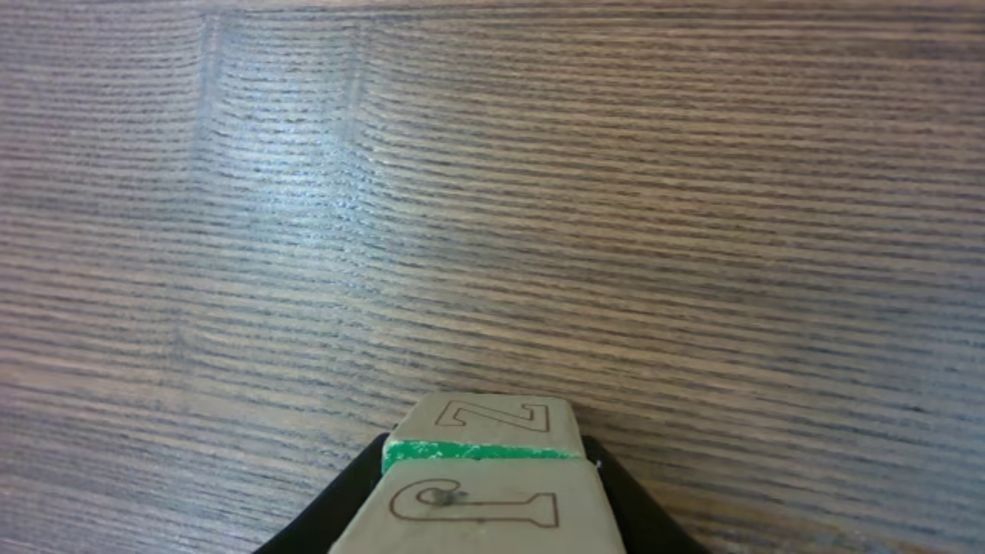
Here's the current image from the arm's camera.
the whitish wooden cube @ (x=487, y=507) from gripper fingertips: 4 centimeters
